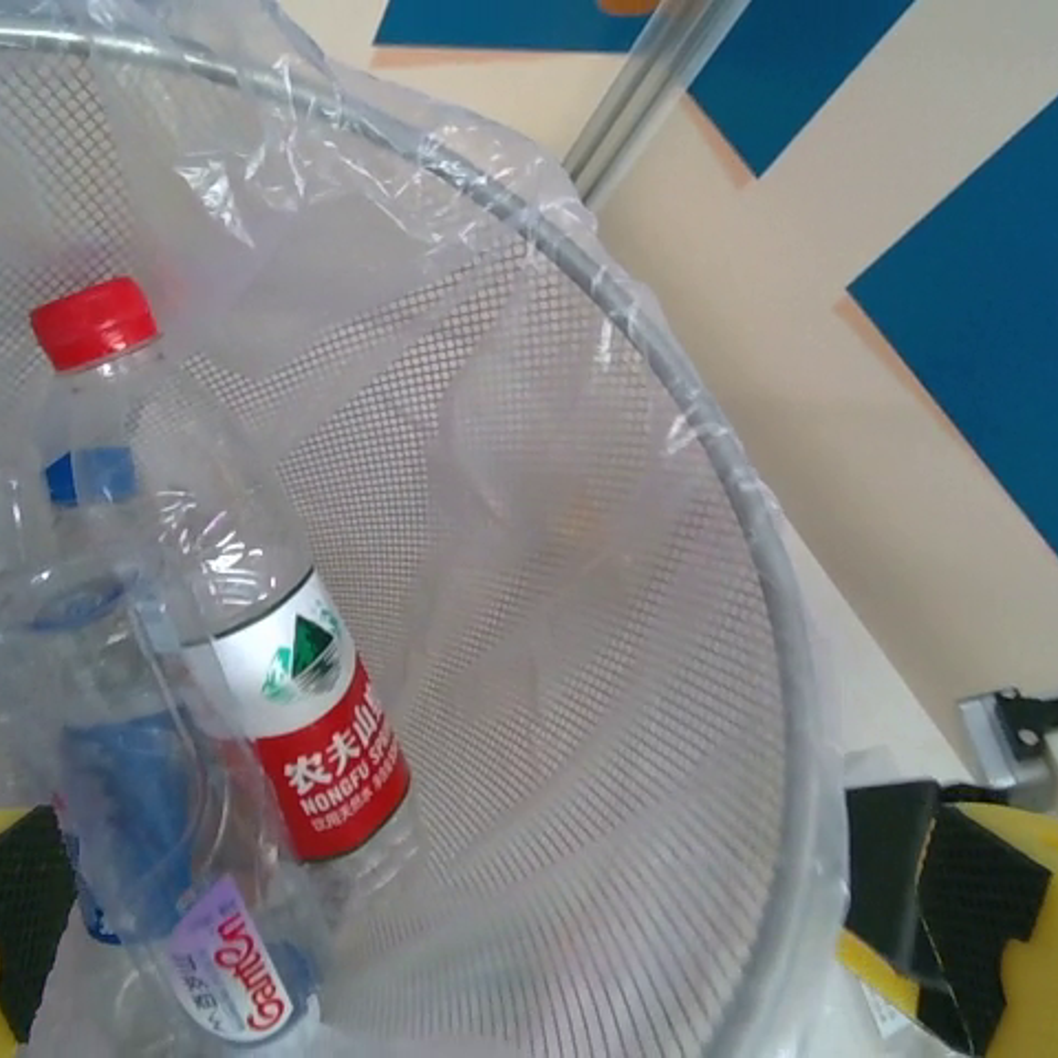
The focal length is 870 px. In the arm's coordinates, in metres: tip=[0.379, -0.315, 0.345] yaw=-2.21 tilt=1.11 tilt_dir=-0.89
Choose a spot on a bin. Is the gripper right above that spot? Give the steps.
Bin: at (739, 574)
Going straight down, the gripper lands at: (168, 1020)
Error right in the image ≈ 0.093 m
Error up in the image ≈ 0.086 m
Image right, in the arm's axes = (cos(yaw), sin(yaw)) = (cos(-2.21), sin(-2.21)) = (-0.597, -0.803)
Image up, in the arm's axes = (-sin(yaw), cos(yaw)) = (0.803, -0.597)
Move = error right * image right + error up * image up = 0.093 * (-0.597, -0.803) + 0.086 * (0.803, -0.597) = (0.014, -0.126) m
Target = tip + move = (0.379, -0.315) + (0.014, -0.126) = (0.393, -0.441) m
Distance to move = sqrt(0.014^2 + (-0.126)^2) = 0.127 m
Lined up (within 0.02 m)? 0.127 >= 0.02, so no
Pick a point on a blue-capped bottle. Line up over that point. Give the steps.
Blue-capped bottle: at (100, 662)
Going straight down, the gripper lands at: (168, 1020)
Error right in the image ≈ -0.042 m
Error up in the image ≈ 0.081 m
Image right, in the arm's axes = (cos(yaw), sin(yaw)) = (cos(-2.21), sin(-2.21)) = (-0.597, -0.803)
Image up, in the arm's axes = (-sin(yaw), cos(yaw)) = (0.803, -0.597)
Move = error right * image right + error up * image up = -0.042 * (-0.597, -0.803) + 0.081 * (0.803, -0.597) = (0.090, -0.015) m
Target = tip + move = (0.379, -0.315) + (0.090, -0.015) = (0.469, -0.330) m
Distance to move = sqrt(0.090^2 + (-0.015)^2) = 0.091 m
Lined up to begin with (within 0.02 m)? 0.091 >= 0.02, so no
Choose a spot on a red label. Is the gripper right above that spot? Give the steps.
Red label: at (338, 776)
Going straight down, the gripper lands at: (168, 1020)
Error right in the image ≈ 0.036 m
Error up in the image ≈ 0.069 m
Image right, in the arm's axes = (cos(yaw), sin(yaw)) = (cos(-2.21), sin(-2.21)) = (-0.597, -0.803)
Image up, in the arm's axes = (-sin(yaw), cos(yaw)) = (0.803, -0.597)
Move = error right * image right + error up * image up = 0.036 * (-0.597, -0.803) + 0.069 * (0.803, -0.597) = (0.034, -0.070) m
Target = tip + move = (0.379, -0.315) + (0.034, -0.070) = (0.413, -0.385) m
Distance to move = sqrt(0.034^2 + (-0.070)^2) = 0.078 m
Lined up (within 0.02 m)? 0.078 >= 0.02, so no
